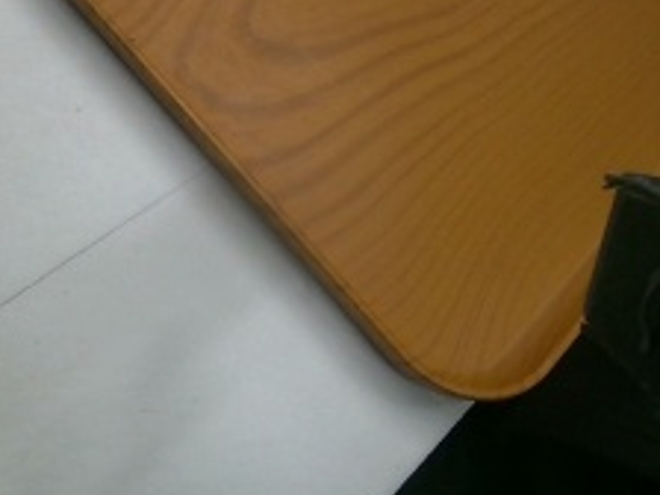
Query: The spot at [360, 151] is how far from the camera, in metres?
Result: 0.218 m
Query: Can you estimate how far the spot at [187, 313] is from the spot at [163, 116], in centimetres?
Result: 6.6 cm
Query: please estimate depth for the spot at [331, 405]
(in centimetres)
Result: 18.4 cm
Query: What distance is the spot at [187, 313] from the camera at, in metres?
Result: 0.177 m
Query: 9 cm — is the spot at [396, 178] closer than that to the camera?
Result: no
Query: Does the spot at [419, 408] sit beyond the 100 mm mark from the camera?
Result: yes
